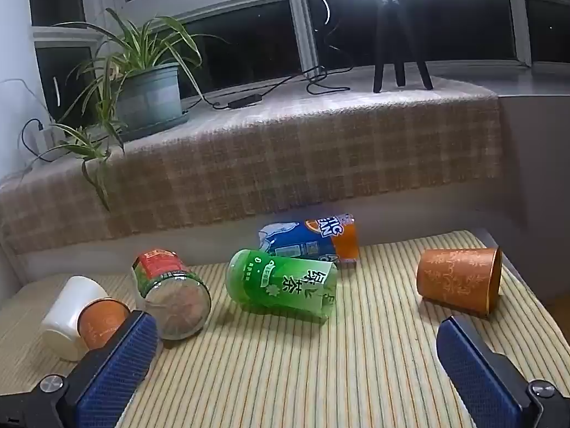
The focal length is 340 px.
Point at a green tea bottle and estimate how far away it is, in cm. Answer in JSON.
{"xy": [292, 287], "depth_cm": 35.4}
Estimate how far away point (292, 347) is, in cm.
33.6
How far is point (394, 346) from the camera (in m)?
0.31
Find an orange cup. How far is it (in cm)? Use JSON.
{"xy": [100, 317], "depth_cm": 31.8}
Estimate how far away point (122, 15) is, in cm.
100.4
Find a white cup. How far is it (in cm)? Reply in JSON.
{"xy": [61, 337], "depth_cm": 31.8}
